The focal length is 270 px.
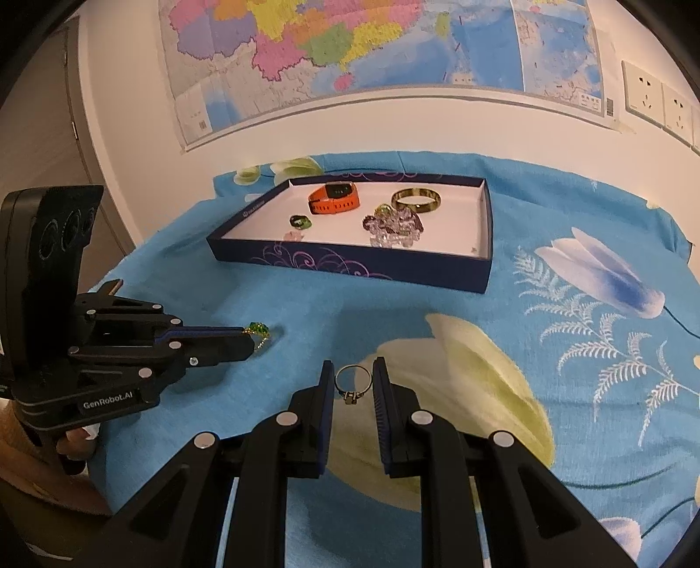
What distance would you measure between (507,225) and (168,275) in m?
0.41

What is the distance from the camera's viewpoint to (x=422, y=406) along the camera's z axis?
0.13m

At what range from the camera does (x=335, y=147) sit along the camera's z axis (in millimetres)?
417

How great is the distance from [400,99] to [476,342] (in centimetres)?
37.0

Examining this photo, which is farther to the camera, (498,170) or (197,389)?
(498,170)

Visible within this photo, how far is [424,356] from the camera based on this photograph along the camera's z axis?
156 millimetres

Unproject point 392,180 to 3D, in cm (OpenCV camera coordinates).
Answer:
(5.5, -16.3, 33.1)

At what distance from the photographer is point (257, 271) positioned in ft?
0.85

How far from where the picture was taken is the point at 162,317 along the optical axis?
14.0 cm

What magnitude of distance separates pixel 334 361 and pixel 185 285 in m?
0.21

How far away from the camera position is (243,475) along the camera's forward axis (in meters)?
0.05

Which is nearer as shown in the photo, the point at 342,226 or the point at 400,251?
the point at 400,251

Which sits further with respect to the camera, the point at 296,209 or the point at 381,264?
the point at 296,209

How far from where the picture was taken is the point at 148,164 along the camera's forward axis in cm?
65.0

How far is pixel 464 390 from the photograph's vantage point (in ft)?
0.44

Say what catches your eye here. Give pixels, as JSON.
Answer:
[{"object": "thin metal ring", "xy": [352, 382]}]

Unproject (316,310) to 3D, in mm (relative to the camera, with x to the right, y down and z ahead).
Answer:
(-26, 6, 202)

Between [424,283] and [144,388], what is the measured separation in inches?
7.53
